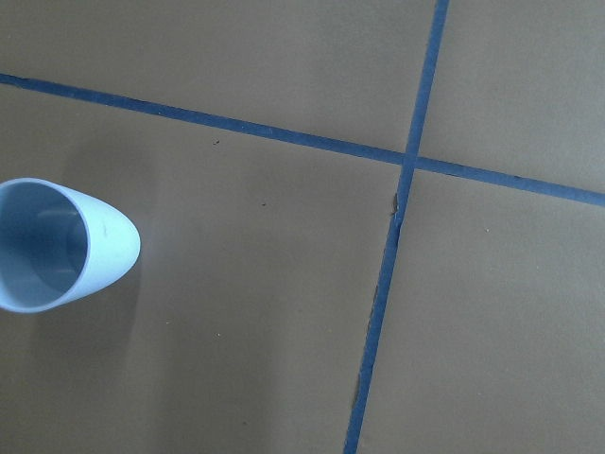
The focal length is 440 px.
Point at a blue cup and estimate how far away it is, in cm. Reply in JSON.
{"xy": [68, 245], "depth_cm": 34.6}
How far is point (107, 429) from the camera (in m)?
0.354
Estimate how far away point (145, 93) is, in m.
0.366
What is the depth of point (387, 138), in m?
0.359
